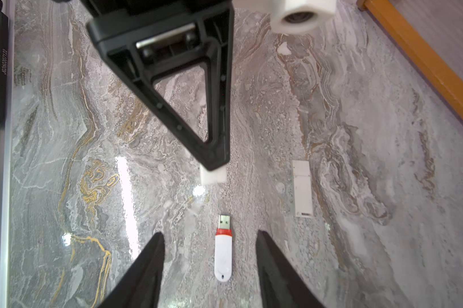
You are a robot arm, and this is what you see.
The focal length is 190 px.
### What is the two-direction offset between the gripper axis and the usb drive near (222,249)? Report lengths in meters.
right: 0.013 m, down: 0.095 m

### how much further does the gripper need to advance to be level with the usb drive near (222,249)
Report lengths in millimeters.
approximately 62 mm

